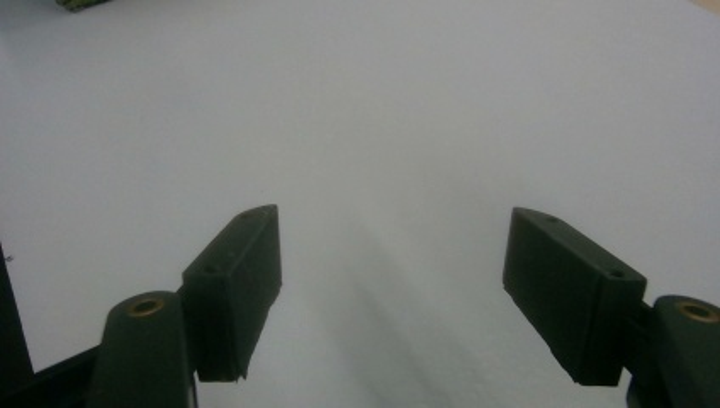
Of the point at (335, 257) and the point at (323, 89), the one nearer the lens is the point at (335, 257).
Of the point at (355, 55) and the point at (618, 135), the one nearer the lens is the point at (618, 135).
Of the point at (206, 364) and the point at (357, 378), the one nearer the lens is the point at (206, 364).
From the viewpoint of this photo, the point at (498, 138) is 9 inches away.
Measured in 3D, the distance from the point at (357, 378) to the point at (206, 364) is 4 inches.
